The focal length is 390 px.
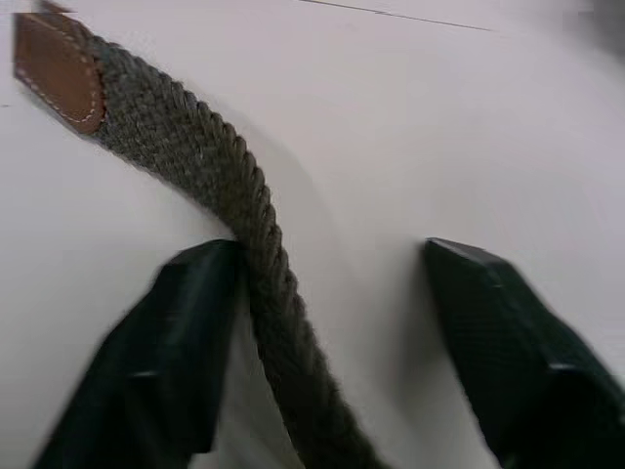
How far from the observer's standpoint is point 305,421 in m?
0.066

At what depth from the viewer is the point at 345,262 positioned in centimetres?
9.5

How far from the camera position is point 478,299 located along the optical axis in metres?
0.070

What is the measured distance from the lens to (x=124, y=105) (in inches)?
3.78

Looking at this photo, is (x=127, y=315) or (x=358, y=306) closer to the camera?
(x=127, y=315)

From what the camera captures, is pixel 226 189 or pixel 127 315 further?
pixel 226 189

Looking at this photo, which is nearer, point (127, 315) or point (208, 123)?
point (127, 315)

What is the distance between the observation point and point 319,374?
6.6 cm

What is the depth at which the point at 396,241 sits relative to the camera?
0.319 feet

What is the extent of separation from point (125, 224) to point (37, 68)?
46 millimetres

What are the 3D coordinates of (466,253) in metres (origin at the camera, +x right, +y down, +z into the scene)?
(0.032, 0.004, 0.078)

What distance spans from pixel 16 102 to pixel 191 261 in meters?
0.094

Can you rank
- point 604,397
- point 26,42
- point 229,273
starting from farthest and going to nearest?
1. point 26,42
2. point 229,273
3. point 604,397

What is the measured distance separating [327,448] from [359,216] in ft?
0.179

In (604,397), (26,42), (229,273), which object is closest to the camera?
(604,397)

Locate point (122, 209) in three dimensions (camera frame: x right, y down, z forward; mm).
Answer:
(-50, -6, 105)

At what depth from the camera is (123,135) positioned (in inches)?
3.88

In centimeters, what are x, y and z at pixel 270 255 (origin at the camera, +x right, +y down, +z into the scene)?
(-0.8, 0.4, 7.8)

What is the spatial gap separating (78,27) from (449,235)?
10.8 centimetres

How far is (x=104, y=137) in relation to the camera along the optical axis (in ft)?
0.338

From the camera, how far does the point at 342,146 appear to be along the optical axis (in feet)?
0.351

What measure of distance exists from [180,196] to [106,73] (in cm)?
3.6

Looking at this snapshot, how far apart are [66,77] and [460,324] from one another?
111 millimetres
